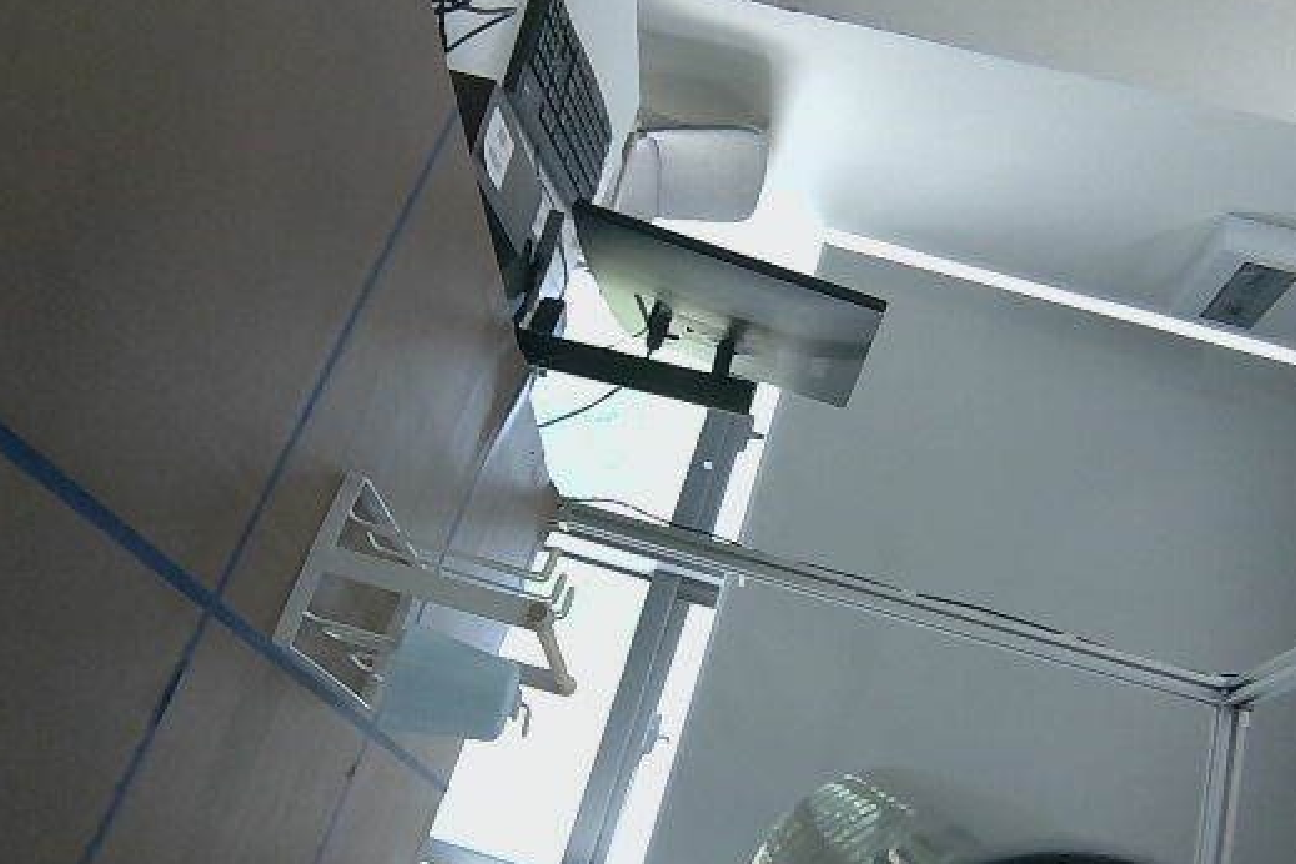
- the light blue cup grasp width (inches): 3.5
- depth reading for the light blue cup (inches): 31.0
